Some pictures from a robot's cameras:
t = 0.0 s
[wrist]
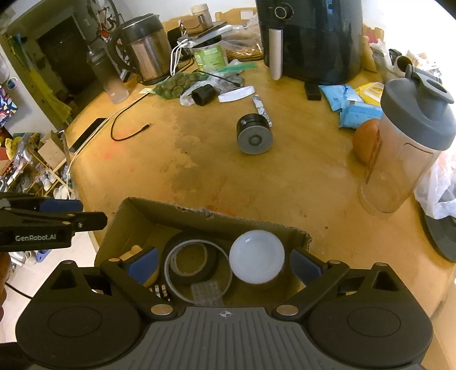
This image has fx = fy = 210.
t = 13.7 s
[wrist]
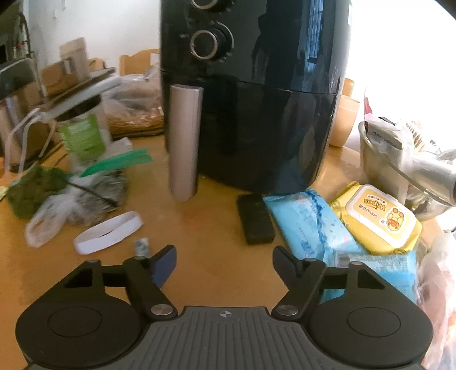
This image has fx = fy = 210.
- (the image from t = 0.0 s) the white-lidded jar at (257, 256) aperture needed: 5 cm
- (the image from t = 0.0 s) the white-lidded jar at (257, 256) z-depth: 20 cm
